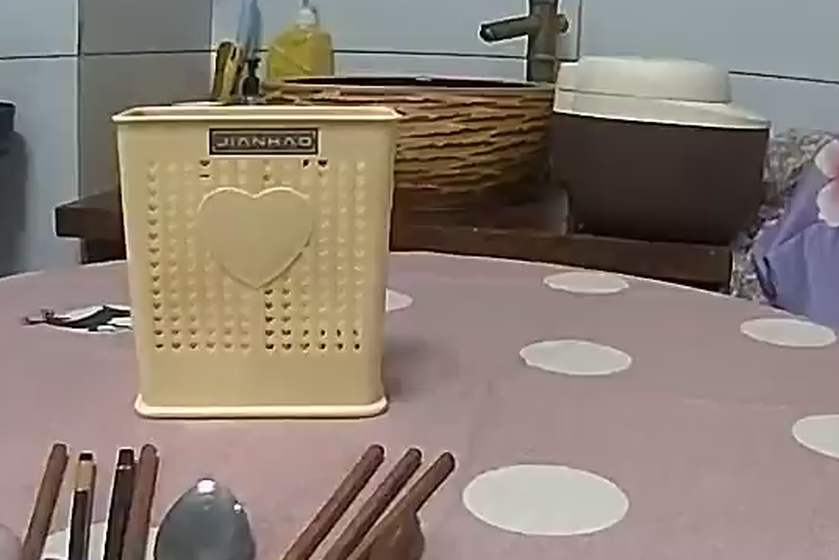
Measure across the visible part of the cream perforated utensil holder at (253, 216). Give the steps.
Actual span ≈ 13.0 cm
Edges: (128, 260), (386, 260)
Span in pixels = 386 − 128 = 258 px
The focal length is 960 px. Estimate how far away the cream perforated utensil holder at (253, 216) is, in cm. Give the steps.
Distance = focal length × actual span / span in pixels = 960 × 13.0 / 258 = 48.4 cm
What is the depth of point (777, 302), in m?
0.943
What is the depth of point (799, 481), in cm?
43.4
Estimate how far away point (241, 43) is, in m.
1.423
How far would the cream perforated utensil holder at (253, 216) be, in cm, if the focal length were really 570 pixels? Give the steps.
Distance = focal length × actual span / span in pixels = 570 × 13.0 / 258 = 28.7 cm
